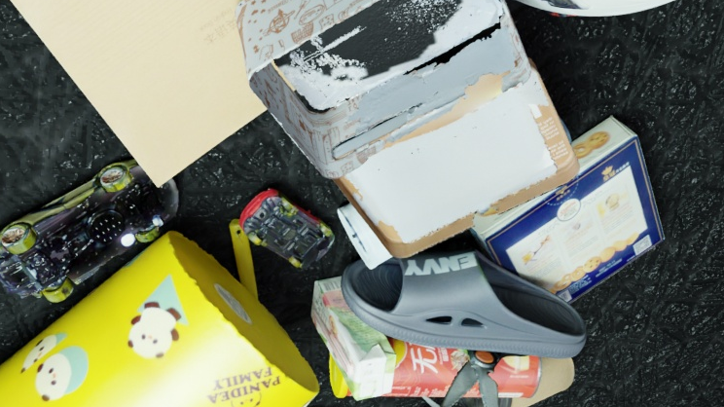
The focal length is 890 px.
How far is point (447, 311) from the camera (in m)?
0.83
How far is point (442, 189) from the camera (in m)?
0.79
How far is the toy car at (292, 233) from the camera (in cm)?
80.2
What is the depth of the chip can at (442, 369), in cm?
94.1
